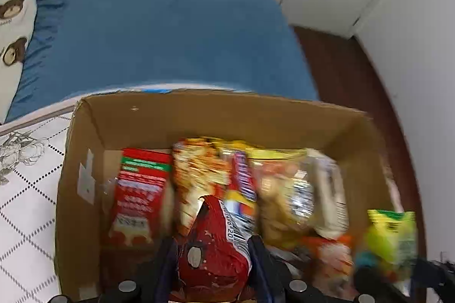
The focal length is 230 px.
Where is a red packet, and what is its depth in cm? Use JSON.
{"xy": [213, 257], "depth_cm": 9.7}
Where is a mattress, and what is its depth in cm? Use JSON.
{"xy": [170, 30], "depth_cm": 75.5}
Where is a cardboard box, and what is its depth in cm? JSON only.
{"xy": [209, 113], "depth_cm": 22.8}
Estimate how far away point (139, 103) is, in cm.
19.9
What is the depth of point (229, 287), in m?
0.097
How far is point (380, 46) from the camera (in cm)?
131.6
